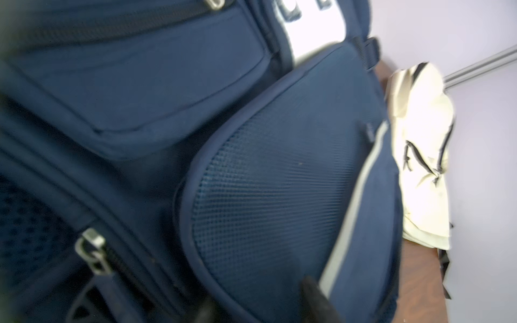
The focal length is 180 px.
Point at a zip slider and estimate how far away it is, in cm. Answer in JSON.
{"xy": [94, 241], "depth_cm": 6.6}
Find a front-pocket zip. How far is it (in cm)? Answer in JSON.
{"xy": [110, 28], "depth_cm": 6.7}
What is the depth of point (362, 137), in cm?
16.9
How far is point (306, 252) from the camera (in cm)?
10.7
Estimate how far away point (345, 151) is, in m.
0.145
